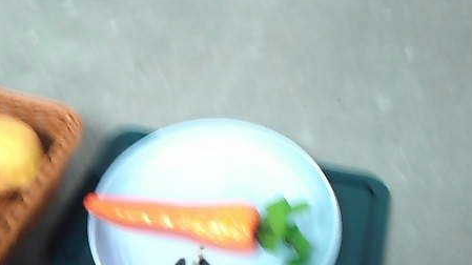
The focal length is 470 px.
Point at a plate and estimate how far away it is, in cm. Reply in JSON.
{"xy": [200, 160], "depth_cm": 44.5}
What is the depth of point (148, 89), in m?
0.533
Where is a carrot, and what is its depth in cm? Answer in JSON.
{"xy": [223, 225], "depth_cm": 35.8}
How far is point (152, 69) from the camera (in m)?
0.553
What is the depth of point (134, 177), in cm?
42.8
